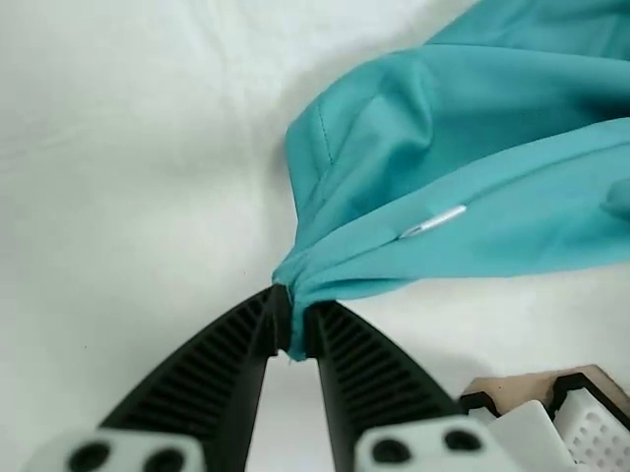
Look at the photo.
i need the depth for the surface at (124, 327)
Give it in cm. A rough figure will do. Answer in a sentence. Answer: The z-distance from the camera to the surface at (124, 327) is 25 cm.
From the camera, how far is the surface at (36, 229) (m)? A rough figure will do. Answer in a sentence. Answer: The surface at (36, 229) lies at roughly 0.23 m from the camera.
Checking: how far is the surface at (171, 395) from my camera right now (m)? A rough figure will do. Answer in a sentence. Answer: From the lens, the surface at (171, 395) is about 0.09 m away.
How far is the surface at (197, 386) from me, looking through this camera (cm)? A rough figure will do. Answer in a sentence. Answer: The range from the camera to the surface at (197, 386) is 9 cm.
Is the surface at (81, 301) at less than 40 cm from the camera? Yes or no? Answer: yes
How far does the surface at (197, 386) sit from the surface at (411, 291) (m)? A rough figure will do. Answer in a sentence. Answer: The Euclidean distance from the surface at (411, 291) to the surface at (197, 386) measures 0.16 m.
